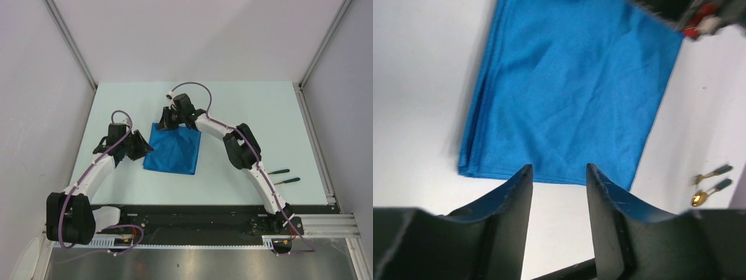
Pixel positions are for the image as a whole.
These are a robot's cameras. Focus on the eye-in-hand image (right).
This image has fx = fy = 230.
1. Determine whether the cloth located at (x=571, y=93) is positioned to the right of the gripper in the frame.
yes
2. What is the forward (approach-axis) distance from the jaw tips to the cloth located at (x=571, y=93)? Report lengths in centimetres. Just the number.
11.0
